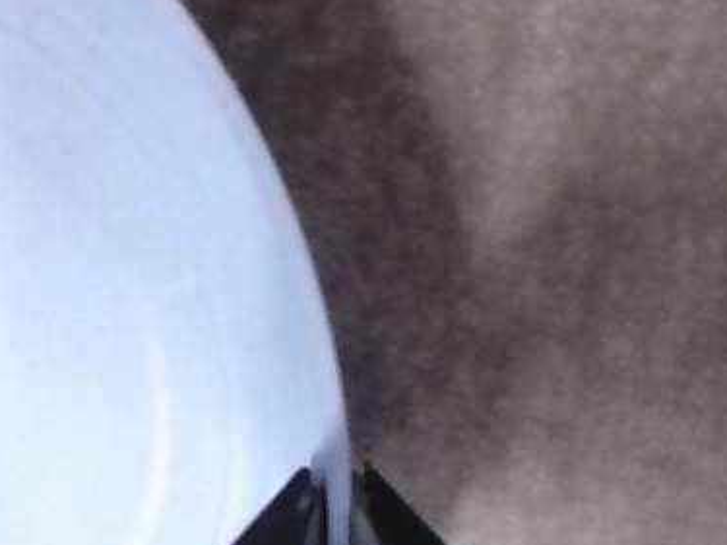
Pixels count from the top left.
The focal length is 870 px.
Next: depth of the spot at (x=107, y=307) minus depth of the spot at (x=485, y=6). (Unit: centimetres)
2.3 cm
If I'm looking through this camera, how far away is the spot at (x=491, y=18)?
a: 12.4 cm b: 6.6 cm c: 43.3 cm d: 23.2 cm
a
How far back from the lens is the spot at (x=644, y=394)?
a: 20.0 cm b: 7.8 cm c: 4.9 cm d: 12.5 cm
d
Please determine how far apart the spot at (x=107, y=307) and the spot at (x=485, y=6) are.
a: 3.9 cm b: 7.7 cm c: 15.5 cm
b
what depth is the spot at (x=223, y=284) at
a: 6.6 cm b: 28.8 cm c: 3.1 cm d: 13.7 cm
d
Tell me the distance from the viewpoint to the spot at (x=311, y=202).
a: 13.6 cm b: 6.5 cm
a
i need the depth for the spot at (x=636, y=160)
a: 6.6 cm b: 3.6 cm c: 12.1 cm
c
Work out how far the spot at (x=636, y=160) is from the spot at (x=223, y=284).
a: 6.4 cm b: 3.5 cm c: 1.9 cm d: 11.6 cm
a
